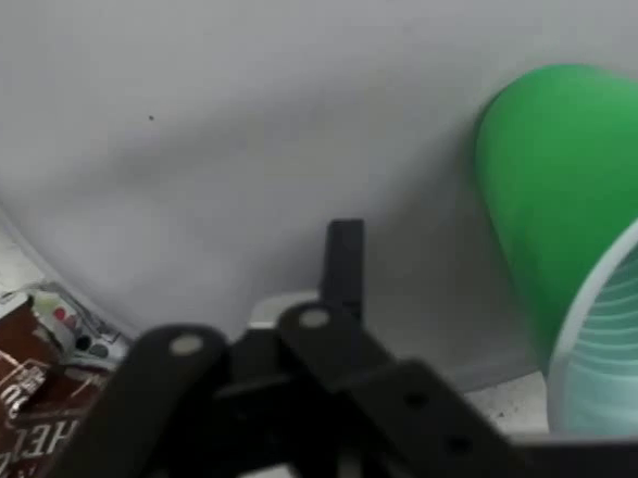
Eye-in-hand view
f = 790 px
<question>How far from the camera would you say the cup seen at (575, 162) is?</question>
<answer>Along the camera's viewing axis, the cup seen at (575, 162) is 16.4cm out.</answer>
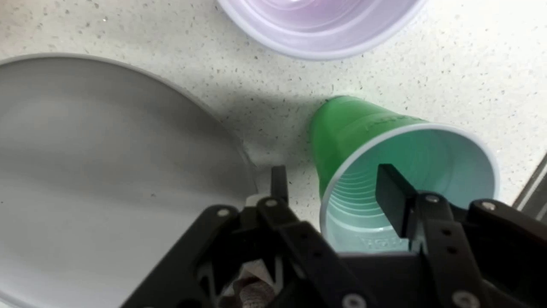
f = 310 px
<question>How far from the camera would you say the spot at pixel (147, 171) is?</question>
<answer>Along the camera's viewing axis, the spot at pixel (147, 171) is 25.9cm out.</answer>
